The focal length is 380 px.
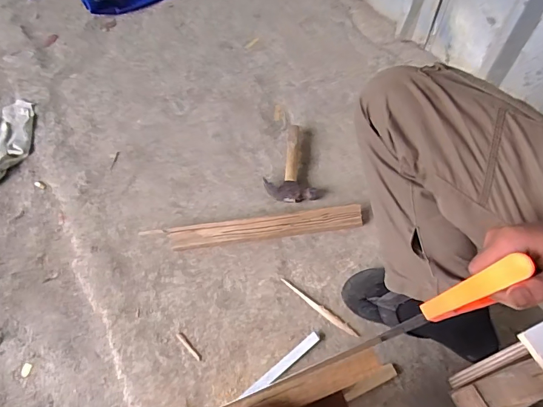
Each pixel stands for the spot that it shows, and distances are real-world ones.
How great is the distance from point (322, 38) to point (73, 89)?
0.765 metres

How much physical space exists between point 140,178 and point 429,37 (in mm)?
897

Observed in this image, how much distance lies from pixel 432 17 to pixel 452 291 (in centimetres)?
96.6

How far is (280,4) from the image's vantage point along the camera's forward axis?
1.251 m

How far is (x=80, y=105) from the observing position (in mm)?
1040

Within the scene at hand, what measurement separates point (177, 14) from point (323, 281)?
98.4 centimetres

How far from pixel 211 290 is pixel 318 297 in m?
0.220

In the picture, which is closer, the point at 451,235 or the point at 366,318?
the point at 451,235

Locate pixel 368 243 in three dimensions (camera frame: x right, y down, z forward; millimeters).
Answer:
(212, 88, 819)

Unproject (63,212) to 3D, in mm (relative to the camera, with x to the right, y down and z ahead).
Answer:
(-489, 21, 885)

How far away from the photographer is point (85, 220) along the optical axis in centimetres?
86.6

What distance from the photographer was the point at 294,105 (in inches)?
39.82

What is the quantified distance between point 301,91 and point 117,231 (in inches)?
23.95

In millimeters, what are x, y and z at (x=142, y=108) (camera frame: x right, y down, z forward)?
(-355, -261, 1037)

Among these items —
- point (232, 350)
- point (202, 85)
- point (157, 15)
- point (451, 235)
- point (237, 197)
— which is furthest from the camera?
point (157, 15)

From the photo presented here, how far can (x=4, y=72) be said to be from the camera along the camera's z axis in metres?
1.105

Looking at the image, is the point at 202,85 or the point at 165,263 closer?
the point at 165,263

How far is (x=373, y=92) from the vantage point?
48.1cm

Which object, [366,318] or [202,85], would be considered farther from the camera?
[202,85]

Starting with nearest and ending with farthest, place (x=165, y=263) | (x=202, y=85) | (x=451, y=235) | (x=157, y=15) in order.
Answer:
1. (x=451, y=235)
2. (x=165, y=263)
3. (x=202, y=85)
4. (x=157, y=15)

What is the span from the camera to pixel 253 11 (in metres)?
1.207

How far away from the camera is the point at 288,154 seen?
901mm

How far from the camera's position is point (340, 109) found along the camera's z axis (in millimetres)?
1013
